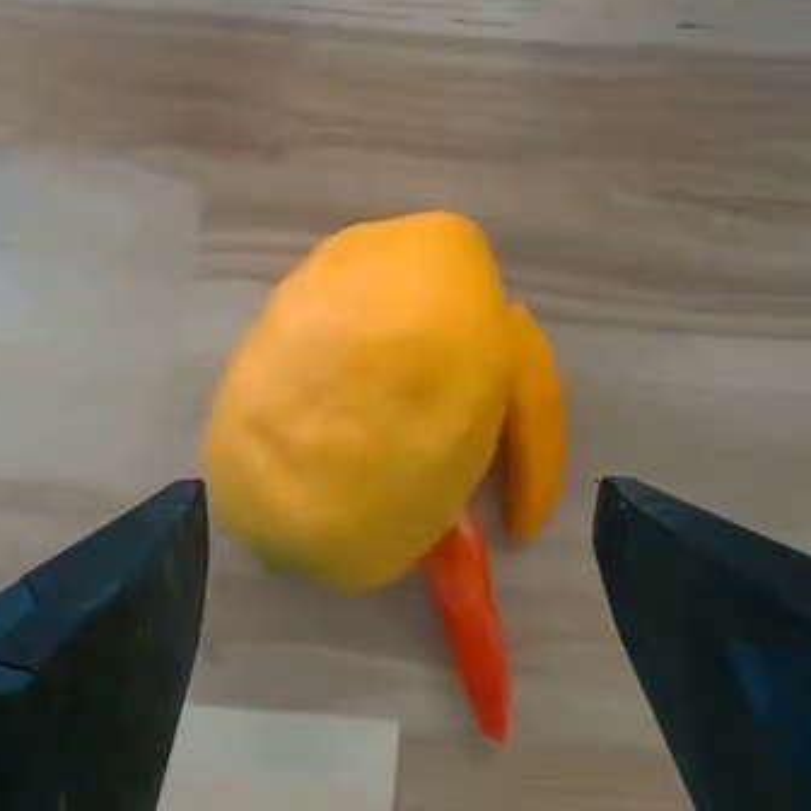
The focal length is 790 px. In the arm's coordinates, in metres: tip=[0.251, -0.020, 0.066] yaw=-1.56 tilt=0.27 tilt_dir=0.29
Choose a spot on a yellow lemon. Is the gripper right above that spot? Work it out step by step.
Yellow lemon: pixel (365, 401)
Going straight down, the gripper lands at: (416, 469)
Offset right in the picture ≈ -0.009 m
Offset up in the picture ≈ 0.012 m
Picture right, in the arm's axes = (cos(yaw), sin(yaw)) = (cos(-1.56), sin(-1.56)) = (0.011, -1.000)
Picture up, in the arm's axes = (-sin(yaw), cos(yaw)) = (1.000, 0.011)
Move = offset right * picture right + offset up * picture up = -0.009 * (0.011, -1.000) + 0.012 * (1.000, 0.011) = (0.012, 0.009) m
New position = tip + move = (0.251, -0.020) + (0.012, 0.009) = (0.263, -0.011) m
Length of the move = sqrt(0.012^2 + 0.009^2) = 0.015 m
Lined up (within 0.02 m)? 0.015 < 0.02, so yes
